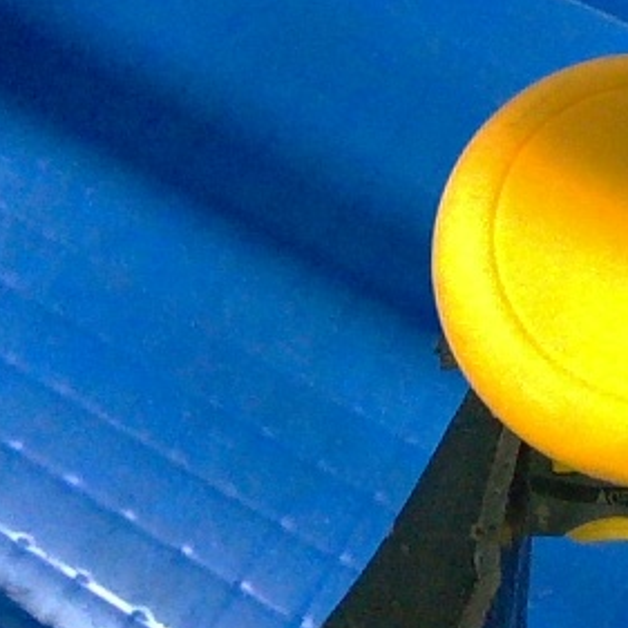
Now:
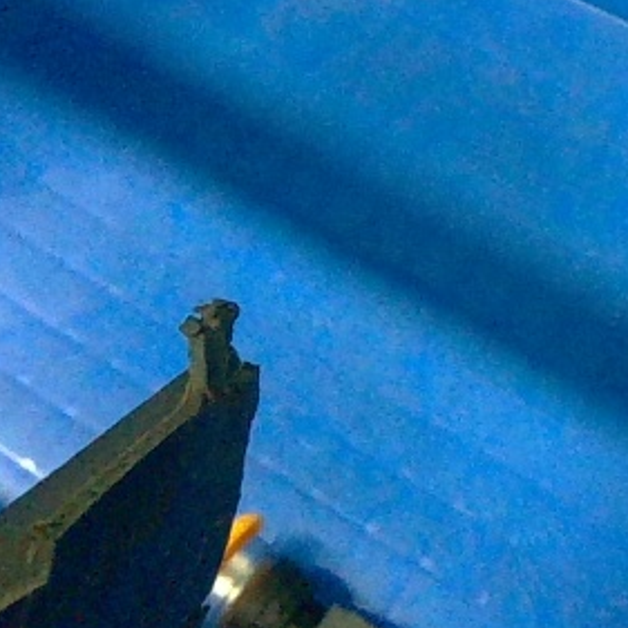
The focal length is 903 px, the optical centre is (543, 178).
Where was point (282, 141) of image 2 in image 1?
[191, 119]
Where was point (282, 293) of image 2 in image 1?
[191, 280]
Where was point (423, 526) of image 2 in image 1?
[342, 519]
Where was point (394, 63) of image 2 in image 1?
[310, 35]
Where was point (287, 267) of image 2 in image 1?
[196, 251]
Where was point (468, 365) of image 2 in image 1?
[388, 351]
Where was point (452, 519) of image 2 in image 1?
[372, 512]
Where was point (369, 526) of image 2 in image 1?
[285, 521]
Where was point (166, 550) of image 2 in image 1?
on the gripper
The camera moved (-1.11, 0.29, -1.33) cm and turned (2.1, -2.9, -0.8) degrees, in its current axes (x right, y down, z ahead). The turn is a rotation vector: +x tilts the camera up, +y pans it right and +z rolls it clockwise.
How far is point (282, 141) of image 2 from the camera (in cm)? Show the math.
Same point in image 1: (191, 119)
Lens distortion: small
With the camera's turn undone = (191, 119) rotated by (-2.1, 2.9, 0.8) degrees = (244, 148)
Shift in x = 244 - 282 = -38 px
Pixels from centre = 244 - 543 = -299 px
Depth = (focal length * move right - pixels from centre * move ahead) / shift = (903 * (-1.11) - (-299) * (-1.33)) / (-38) = (-1002.33 - 397.67) / (-38) = -1400 / (-38) = 36.8 cm
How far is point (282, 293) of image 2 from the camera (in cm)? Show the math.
Same point in image 1: (191, 280)
Lens distortion: small
With the camera's turn undone = (191, 280) rotated by (-2.1, 2.9, 0.8) degrees = (240, 307)
Shift in x = 240 - 282 = -42 px
Pixels from centre = 240 - 543 = -303 px
Depth = (focal length * move right - pixels from centre * move ahead) / shift = (903 * (-1.11) - (-303) * (-1.33)) / (-42) = (-1002.33 - 402.99) / (-42) = -1405.32 / (-42) = 33.5 cm
